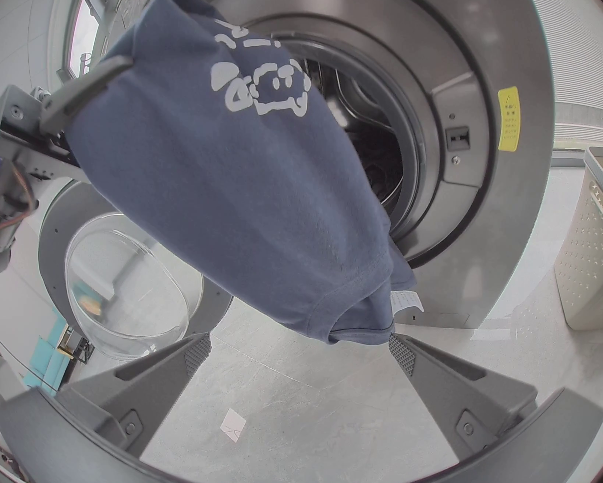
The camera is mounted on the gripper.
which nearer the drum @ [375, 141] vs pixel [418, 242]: Pixel [418, 242].
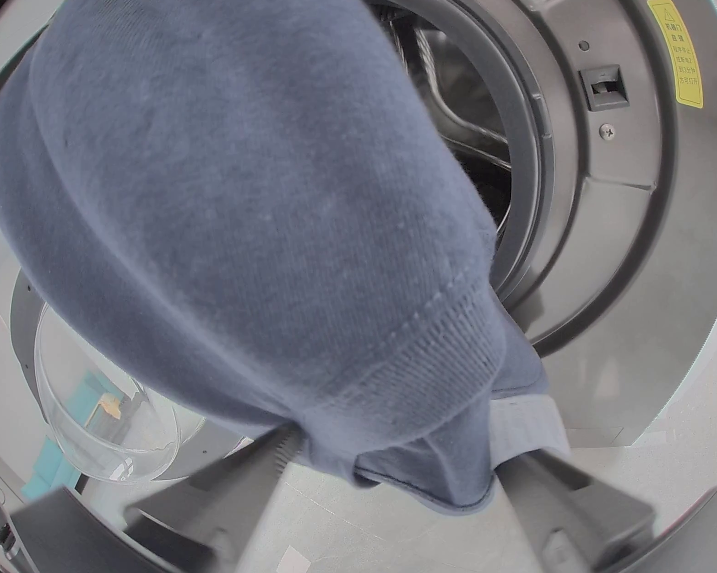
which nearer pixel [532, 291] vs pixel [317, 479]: Pixel [532, 291].
